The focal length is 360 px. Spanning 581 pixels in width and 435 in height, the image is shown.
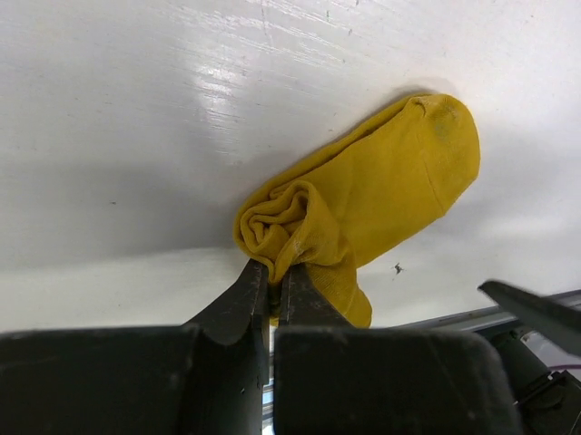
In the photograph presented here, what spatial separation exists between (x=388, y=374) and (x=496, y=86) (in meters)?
0.178

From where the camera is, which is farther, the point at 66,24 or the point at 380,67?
the point at 380,67

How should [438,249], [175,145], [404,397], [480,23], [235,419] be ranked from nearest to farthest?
1. [404,397]
2. [235,419]
3. [175,145]
4. [480,23]
5. [438,249]

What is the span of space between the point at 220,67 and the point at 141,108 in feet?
0.088

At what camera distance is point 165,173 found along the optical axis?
12.3 centimetres

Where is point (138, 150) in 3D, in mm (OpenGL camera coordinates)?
(-50, 23, -114)

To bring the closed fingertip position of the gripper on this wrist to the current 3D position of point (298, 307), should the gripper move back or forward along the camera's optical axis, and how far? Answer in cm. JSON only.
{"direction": "back", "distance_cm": 6.2}

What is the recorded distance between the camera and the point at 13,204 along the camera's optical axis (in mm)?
108

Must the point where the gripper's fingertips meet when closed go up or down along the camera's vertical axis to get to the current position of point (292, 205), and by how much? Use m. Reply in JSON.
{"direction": "up", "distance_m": 0.023}

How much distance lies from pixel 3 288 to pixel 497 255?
329mm

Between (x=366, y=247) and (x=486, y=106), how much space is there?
9.1cm

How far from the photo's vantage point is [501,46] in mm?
151

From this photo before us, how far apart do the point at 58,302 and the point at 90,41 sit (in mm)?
101

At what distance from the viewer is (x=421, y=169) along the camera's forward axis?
0.153 m

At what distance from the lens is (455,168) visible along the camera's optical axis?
15.9 centimetres

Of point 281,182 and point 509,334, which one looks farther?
point 509,334

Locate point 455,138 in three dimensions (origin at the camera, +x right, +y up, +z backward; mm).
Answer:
(68, 35, -148)

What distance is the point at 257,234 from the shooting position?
0.133 m

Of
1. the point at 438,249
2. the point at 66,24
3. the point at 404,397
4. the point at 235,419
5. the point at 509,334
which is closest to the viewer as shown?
the point at 404,397

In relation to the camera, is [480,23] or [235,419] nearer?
[235,419]

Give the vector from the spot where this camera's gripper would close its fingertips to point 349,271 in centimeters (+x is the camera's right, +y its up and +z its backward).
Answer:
(3.0, -0.5, -0.4)

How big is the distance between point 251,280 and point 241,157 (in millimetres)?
48

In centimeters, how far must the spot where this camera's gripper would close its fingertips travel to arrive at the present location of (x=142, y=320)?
7.4

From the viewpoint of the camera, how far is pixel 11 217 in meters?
0.110

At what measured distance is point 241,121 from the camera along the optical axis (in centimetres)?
12.3

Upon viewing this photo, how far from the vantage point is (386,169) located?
0.146 metres

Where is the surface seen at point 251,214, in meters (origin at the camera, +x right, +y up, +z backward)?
(-0.016, 0.003, -0.135)
